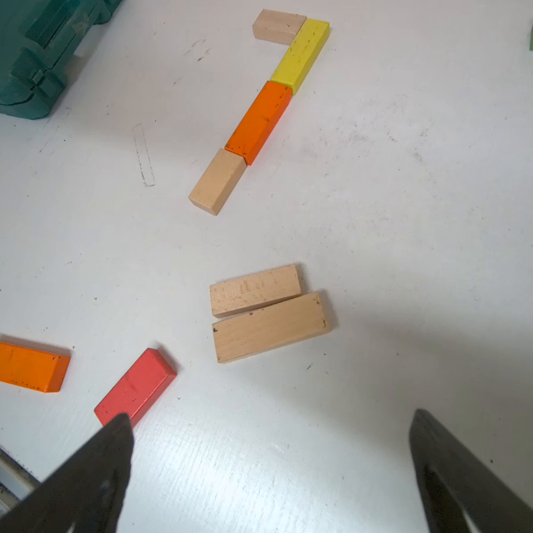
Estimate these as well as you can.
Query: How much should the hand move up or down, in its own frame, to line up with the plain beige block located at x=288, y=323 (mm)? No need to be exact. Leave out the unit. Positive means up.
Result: -56
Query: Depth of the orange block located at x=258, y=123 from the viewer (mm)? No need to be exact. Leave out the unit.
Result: 311
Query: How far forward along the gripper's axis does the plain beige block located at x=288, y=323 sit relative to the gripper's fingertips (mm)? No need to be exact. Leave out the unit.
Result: 127
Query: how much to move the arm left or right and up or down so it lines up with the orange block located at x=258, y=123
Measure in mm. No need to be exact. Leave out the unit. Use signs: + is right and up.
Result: (-6, 70)
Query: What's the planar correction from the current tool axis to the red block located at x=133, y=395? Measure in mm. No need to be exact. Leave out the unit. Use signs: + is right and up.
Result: (-103, -106)
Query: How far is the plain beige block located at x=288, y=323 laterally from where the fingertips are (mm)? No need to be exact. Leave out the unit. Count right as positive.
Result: 19
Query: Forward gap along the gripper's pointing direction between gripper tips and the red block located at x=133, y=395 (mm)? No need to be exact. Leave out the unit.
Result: 105
